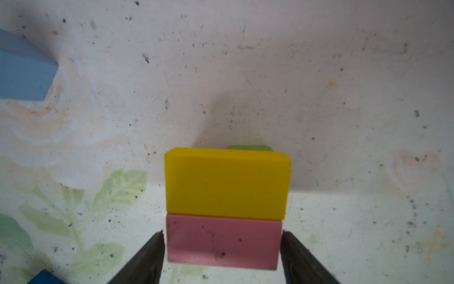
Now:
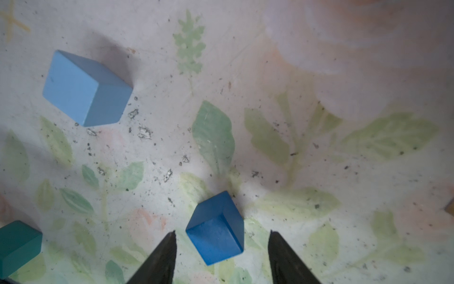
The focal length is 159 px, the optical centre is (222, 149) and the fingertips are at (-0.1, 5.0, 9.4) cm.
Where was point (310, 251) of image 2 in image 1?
out of view
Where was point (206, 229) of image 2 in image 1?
out of view
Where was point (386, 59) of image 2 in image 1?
[81, 141]
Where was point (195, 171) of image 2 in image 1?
[15, 264]
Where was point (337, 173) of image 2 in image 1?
[107, 226]
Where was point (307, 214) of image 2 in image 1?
[109, 264]
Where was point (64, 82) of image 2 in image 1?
out of view
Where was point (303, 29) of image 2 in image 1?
[19, 143]
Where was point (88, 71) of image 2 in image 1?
out of view
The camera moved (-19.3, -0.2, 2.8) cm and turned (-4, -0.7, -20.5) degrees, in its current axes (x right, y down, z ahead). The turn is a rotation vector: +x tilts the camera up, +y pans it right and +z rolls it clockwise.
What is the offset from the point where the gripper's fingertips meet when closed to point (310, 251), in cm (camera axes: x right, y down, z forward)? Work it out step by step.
Same point in image 1: out of view, so can't triangulate
Depth ~ 13.1 cm
Right of the camera ~ 7.2 cm
Down from the camera ~ 7.8 cm
Offset = (right, down, depth) - fingertips = (7.2, 7.8, 13.1) - (-0.1, 5.0, 9.4) = (7.3, 2.8, 3.7) cm
Between the fingers? no
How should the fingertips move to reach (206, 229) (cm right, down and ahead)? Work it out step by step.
Same point in image 1: out of view, so can't triangulate
Depth ~ 10.5 cm
Right of the camera ~ -1.1 cm
Down from the camera ~ 4.9 cm
Offset = (right, down, depth) - fingertips = (-1.1, 4.9, 10.5) - (-0.1, 5.0, 9.4) = (-1.0, -0.1, 1.1) cm
Between the fingers? maybe
